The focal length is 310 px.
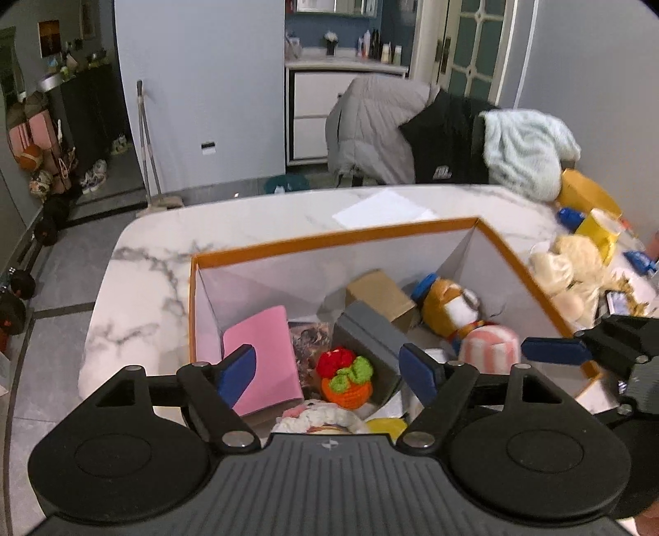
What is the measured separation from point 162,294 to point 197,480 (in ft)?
1.194

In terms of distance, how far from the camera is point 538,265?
35.3cm

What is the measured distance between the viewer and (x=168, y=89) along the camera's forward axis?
4.138ft

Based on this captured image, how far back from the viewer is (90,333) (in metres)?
0.300

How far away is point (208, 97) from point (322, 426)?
5.746 feet

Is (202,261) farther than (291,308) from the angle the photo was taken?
No

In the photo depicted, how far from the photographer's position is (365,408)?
0.271m

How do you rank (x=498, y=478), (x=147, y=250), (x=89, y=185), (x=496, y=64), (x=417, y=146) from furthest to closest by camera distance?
(x=89, y=185)
(x=496, y=64)
(x=417, y=146)
(x=147, y=250)
(x=498, y=478)

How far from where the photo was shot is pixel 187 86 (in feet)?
4.234

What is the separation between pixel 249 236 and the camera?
436mm

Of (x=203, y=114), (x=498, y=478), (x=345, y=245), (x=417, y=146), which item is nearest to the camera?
(x=498, y=478)

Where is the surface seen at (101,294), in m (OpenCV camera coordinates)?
(-0.321, 0.025, 0.344)

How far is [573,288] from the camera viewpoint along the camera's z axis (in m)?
0.345

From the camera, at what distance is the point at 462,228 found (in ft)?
1.020

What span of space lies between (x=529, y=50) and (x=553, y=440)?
135.9 centimetres

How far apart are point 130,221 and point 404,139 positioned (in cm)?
170.4

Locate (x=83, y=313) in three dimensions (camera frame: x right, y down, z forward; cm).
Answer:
(-121.5, 18.2, 114.7)

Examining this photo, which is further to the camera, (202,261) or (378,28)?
(378,28)

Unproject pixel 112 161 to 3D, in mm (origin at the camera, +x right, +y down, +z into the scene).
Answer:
(-2135, -1125, 2310)

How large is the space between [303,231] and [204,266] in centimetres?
22.3

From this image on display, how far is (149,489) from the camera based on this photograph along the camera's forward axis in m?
0.039

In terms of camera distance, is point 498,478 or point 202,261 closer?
point 498,478

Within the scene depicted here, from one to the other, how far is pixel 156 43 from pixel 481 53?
5.518ft
